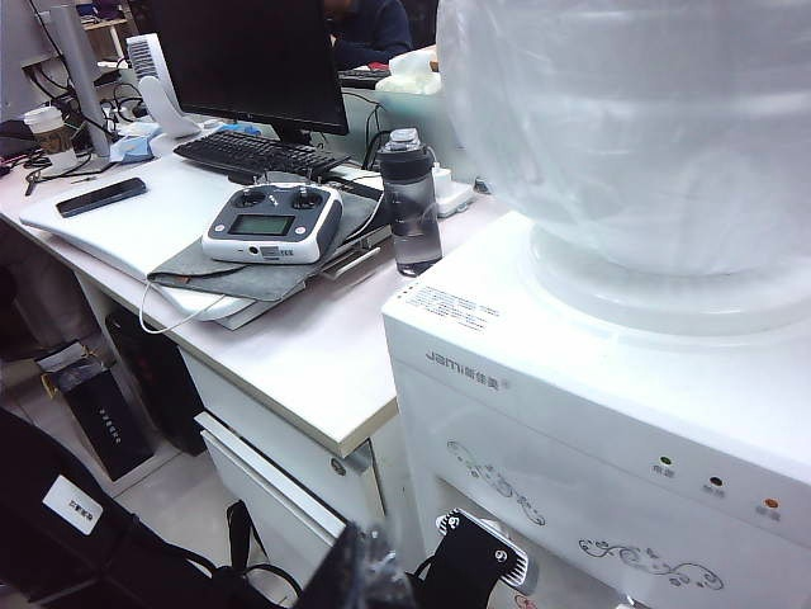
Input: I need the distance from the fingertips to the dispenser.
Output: Around 24.2 centimeters, I'd say.
